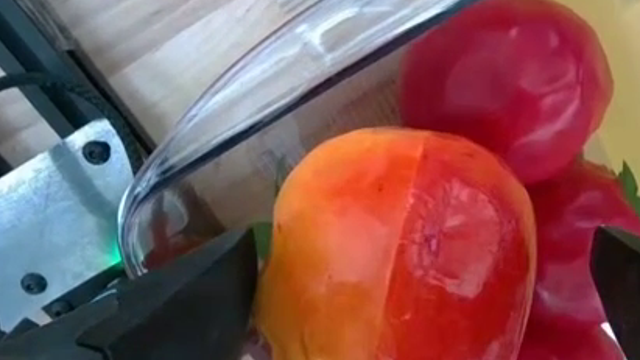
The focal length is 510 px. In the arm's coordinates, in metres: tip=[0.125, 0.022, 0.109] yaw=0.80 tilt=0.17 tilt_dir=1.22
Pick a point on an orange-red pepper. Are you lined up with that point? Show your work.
Orange-red pepper: at (397, 287)
Spot straight below the gripper: (425, 254)
Error right in the image ≈ -0.010 m
Error up in the image ≈ 0.003 m
Image right, in the arm's axes = (cos(yaw), sin(yaw)) = (cos(0.80), sin(0.80)) = (0.697, 0.717)
Image up, in the arm's axes = (-sin(yaw), cos(yaw)) = (-0.717, 0.697)
Move = error right × image right + error up × image up = -0.010 × (0.697, 0.717) + 0.003 × (-0.717, 0.697) = (-0.009, -0.005) m
Goal = tip + move = (0.125, 0.022) + (-0.009, -0.005) = (0.116, 0.017) m
Length of the move = √((-0.009)² + (-0.005)²) = 0.010 m
Lined up (within 0.02 m)? 0.010 < 0.02, so yes
